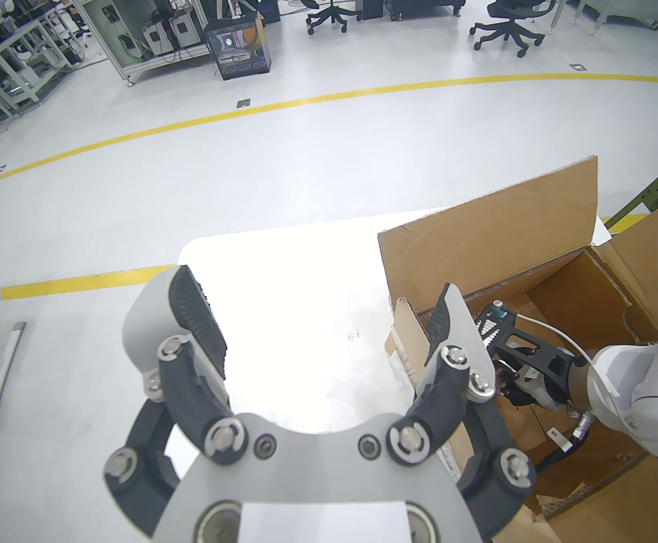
* **measured depth of the box at (493, 241):** 0.3m
* **spatial distance the box at (493, 241) to the point at (265, 192):** 1.4m
* **viewer distance to the point at (294, 199):** 1.5m
* **sensor-to-point at (159, 207) distance:** 1.5m
* **the point at (109, 210) depth (from camera):** 1.6m
* **front-most of the point at (95, 387), the point at (265, 192):** the point at (95, 387)
* **farther one between the point at (463, 137) and the point at (339, 331):** the point at (463, 137)
